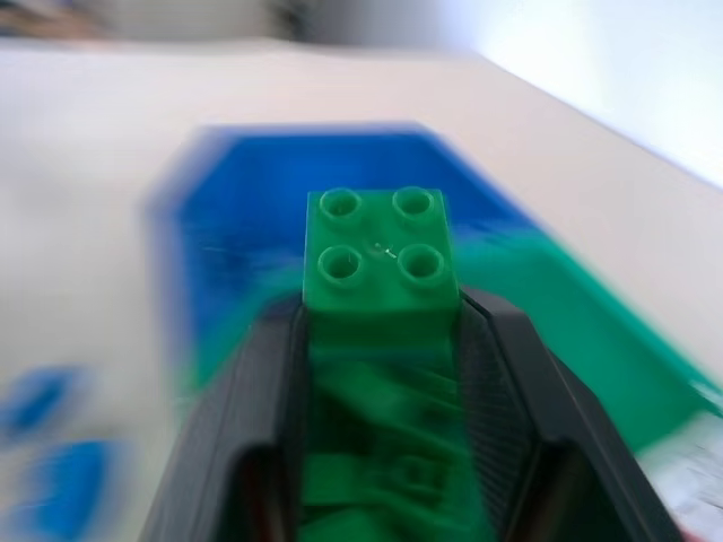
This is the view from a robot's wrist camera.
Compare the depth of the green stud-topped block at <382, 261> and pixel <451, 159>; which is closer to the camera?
That's the green stud-topped block at <382, 261>.
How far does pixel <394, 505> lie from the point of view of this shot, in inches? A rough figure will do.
Pixel <394, 505> sits about 6 inches away.
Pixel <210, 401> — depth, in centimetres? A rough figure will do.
I'd say 6 centimetres.
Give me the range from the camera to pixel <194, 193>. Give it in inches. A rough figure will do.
About 10 inches from the camera.
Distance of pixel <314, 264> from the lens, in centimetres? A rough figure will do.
Close to 9 centimetres.
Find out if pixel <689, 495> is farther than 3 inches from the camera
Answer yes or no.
yes
